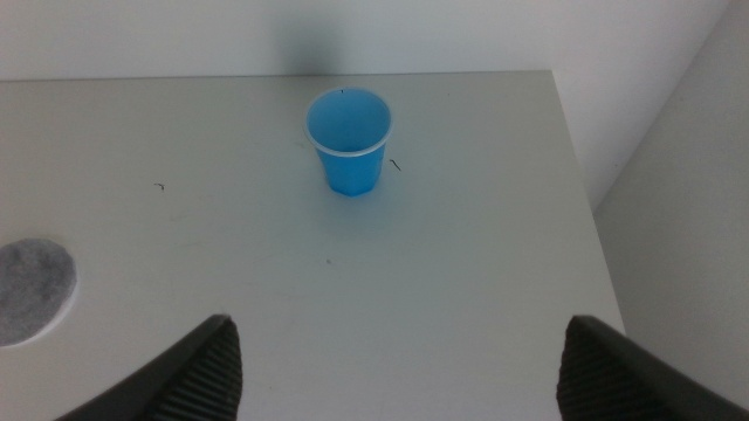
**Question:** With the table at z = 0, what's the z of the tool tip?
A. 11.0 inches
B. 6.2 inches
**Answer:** A

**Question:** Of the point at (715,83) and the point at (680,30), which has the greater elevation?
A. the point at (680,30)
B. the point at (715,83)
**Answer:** A

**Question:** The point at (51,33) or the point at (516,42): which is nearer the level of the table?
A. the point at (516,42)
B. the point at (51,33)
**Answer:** A

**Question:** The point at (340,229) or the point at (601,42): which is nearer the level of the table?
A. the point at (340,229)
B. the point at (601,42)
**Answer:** A

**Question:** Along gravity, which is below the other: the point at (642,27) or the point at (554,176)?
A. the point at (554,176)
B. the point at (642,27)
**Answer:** A

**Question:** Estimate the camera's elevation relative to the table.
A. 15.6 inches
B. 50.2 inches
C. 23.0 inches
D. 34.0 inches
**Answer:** A

